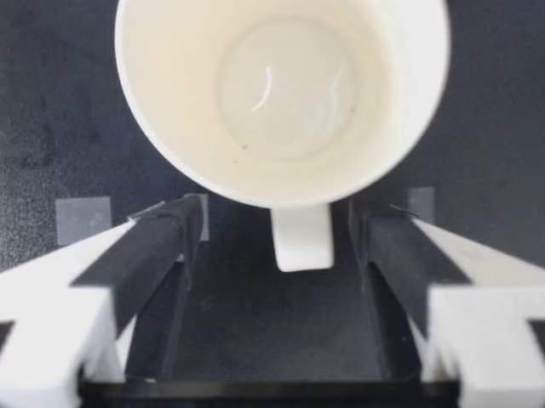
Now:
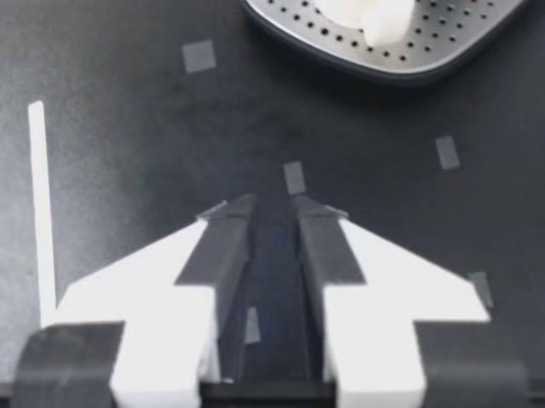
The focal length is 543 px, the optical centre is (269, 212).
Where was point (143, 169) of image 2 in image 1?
out of view
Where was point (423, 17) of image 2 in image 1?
out of view
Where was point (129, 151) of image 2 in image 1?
out of view
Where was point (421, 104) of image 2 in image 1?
out of view
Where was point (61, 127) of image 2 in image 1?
out of view
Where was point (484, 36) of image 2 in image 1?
out of view
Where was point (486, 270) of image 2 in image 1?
[434, 187]
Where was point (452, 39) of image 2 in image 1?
out of view
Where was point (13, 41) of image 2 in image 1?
out of view
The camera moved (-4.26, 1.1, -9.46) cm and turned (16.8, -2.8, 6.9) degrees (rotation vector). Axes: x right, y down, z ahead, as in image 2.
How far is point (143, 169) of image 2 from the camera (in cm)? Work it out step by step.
In image 1: out of view, so can't triangulate
Estimated depth: about 32.9 cm
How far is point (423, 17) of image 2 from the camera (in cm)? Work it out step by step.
In image 1: out of view, so can't triangulate
Estimated depth: about 29.8 cm
